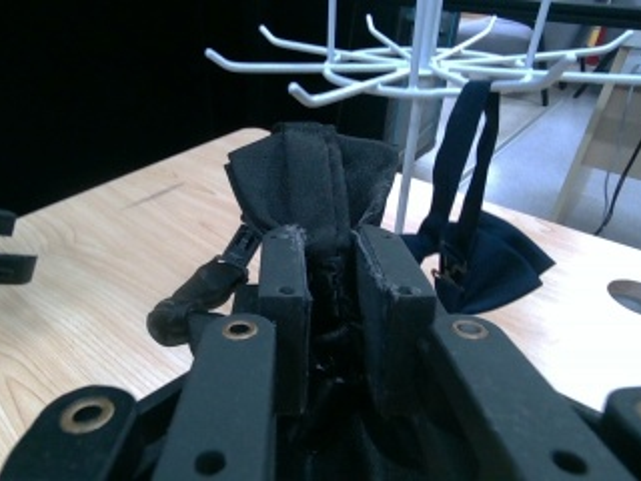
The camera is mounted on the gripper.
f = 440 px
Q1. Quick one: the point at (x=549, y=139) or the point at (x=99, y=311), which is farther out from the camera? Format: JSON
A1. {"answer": "point at (x=549, y=139)"}

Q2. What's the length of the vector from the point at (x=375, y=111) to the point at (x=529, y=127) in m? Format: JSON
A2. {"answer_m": 1.44}

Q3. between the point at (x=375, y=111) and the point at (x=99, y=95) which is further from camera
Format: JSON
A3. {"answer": "point at (x=375, y=111)"}

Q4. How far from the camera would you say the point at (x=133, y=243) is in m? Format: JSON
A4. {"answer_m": 0.43}

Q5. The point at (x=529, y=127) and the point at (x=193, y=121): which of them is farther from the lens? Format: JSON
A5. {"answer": "point at (x=529, y=127)"}

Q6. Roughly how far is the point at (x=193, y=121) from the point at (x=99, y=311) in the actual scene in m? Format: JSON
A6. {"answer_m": 1.12}

